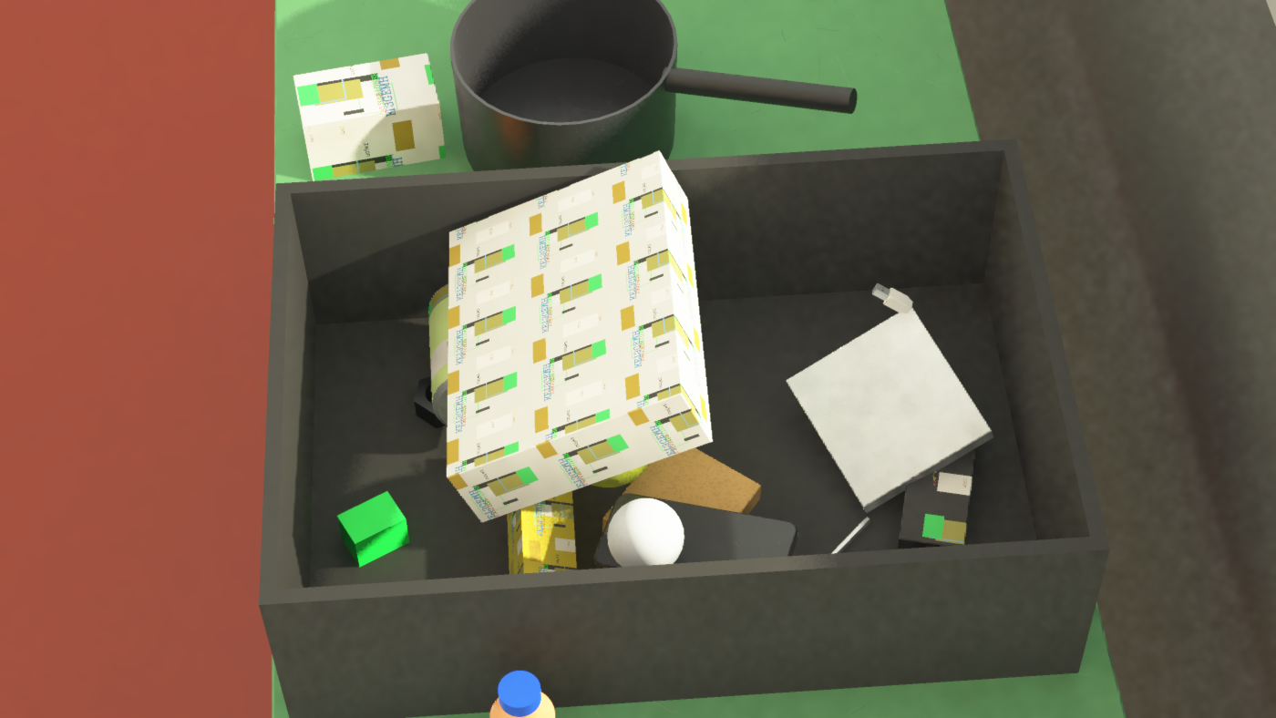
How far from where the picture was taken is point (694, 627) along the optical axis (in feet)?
5.588

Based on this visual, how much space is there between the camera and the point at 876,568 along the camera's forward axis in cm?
165.7

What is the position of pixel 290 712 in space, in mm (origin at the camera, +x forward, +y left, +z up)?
(1760, 261, -265)

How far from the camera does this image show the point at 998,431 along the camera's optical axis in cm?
193.0

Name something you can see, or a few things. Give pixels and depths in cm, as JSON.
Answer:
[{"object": "ball", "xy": [645, 534], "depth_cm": 171.2}]

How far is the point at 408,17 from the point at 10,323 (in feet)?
3.318

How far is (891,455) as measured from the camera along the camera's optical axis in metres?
1.871

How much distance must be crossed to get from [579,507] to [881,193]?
0.358 m

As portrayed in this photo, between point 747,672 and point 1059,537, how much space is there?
257mm

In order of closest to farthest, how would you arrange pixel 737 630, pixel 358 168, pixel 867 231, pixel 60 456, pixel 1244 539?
pixel 737 630 < pixel 1244 539 < pixel 867 231 < pixel 358 168 < pixel 60 456

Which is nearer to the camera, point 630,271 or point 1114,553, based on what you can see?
point 630,271

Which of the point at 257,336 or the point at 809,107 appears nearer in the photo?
the point at 809,107

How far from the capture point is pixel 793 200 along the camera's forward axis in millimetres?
1929

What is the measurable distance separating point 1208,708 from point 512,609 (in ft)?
2.145

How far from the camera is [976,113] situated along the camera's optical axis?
2.747 metres

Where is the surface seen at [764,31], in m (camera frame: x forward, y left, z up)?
(2.230, -0.120, 0.311)

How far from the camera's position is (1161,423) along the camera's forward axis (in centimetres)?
204.3

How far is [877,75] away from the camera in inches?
86.26
